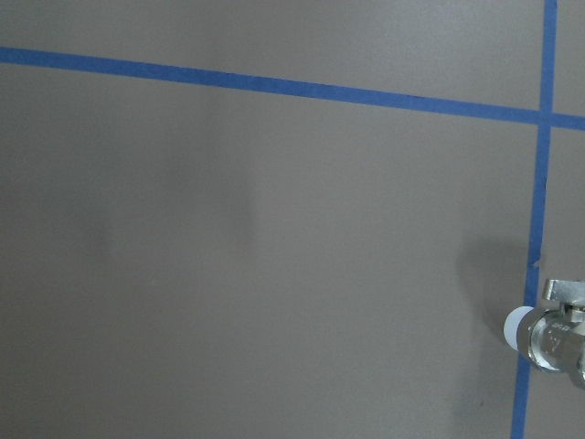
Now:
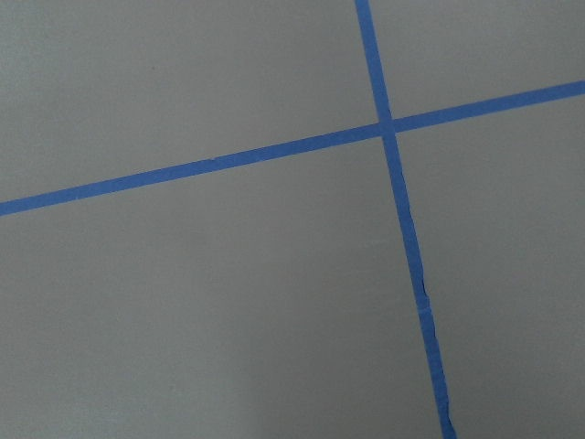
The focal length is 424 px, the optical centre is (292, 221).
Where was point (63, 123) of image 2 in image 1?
out of view
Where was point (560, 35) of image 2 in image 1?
[188, 15]
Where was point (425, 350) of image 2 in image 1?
out of view
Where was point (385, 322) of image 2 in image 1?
out of view
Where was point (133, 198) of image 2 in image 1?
out of view
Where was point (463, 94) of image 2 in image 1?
[63, 43]
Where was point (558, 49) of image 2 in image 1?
[181, 29]
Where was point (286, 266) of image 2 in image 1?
out of view
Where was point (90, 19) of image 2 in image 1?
out of view
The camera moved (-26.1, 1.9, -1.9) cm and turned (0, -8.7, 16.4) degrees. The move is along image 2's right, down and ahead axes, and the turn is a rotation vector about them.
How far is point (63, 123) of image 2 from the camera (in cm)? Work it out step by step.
Same point in image 1: out of view, so can't triangulate
Depth by eye ≈ 33.4 cm
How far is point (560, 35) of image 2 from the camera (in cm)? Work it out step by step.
Same point in image 1: (188, 15)
Lens distortion: small
Without the rotation = (188, 15) rotated by (0, 8.7, -16.4) degrees = (202, 50)
Shift in x = 202 - 560 = -358 px
Pixels from centre = 202 - 292 = -90 px
Depth = (focal length * move right - pixels from centre * move ahead) / shift = (424 * (-26.1) - (-90) * (-1.9)) / (-358) = (-11066.4 - 171) / (-358) = -11237.4 / (-358) = 31.4 cm
